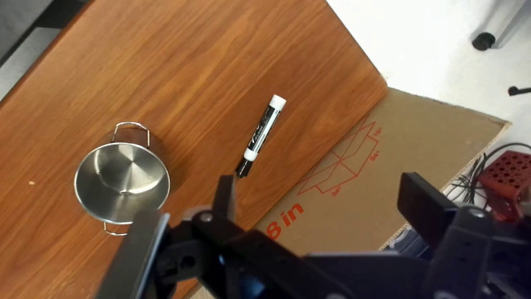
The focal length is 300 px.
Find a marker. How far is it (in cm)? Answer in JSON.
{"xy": [261, 132], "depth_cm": 40.0}
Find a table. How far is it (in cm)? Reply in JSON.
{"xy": [186, 78], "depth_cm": 36.5}
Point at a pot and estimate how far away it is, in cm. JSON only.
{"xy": [120, 182], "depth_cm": 38.4}
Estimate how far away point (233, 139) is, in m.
0.404
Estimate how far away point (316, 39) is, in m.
0.382
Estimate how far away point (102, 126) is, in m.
0.362
